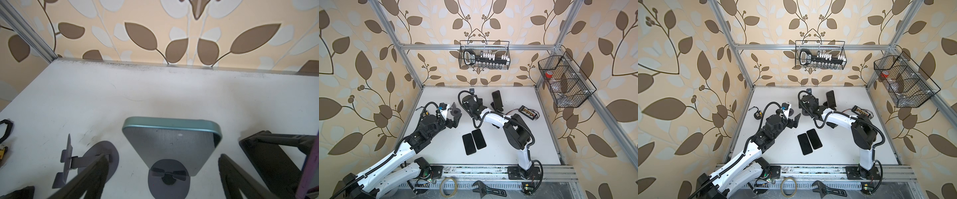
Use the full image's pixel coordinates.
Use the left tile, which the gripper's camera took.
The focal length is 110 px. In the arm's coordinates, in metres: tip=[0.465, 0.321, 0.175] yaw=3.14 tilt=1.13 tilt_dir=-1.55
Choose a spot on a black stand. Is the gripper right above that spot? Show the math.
Black stand: at (269, 163)
Spot straight below the gripper: (165, 169)
Error right in the image ≈ 0.199 m
Error up in the image ≈ 0.014 m
Image right, in the arm's axes = (cos(yaw), sin(yaw)) = (cos(3.14), sin(3.14)) = (-1.000, 0.002)
Image up, in the arm's axes = (-sin(yaw), cos(yaw)) = (-0.002, -1.000)
Move = error right · image right + error up · image up = 0.199 · (-1.000, 0.002) + 0.014 · (-0.002, -1.000) = (-0.199, -0.014) m
Target = tip + move = (0.465, 0.321) + (-0.199, -0.014) = (0.266, 0.307) m
Distance to move = √((-0.199)² + (-0.014)²) = 0.199 m
Lined up (within 0.02 m)? 0.199 ≥ 0.02, so no
